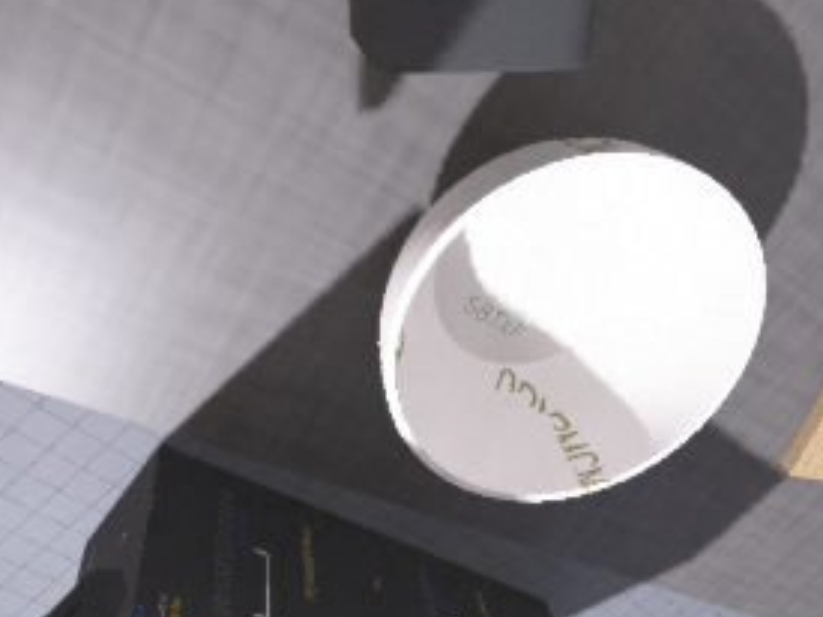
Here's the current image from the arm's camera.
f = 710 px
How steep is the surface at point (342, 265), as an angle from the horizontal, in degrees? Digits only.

0

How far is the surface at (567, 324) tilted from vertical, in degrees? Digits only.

90

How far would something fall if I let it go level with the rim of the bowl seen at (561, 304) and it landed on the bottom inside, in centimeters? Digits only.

3.3

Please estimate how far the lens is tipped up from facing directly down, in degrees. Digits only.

30

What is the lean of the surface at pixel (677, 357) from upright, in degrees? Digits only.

18

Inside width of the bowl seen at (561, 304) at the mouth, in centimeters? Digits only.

7.9

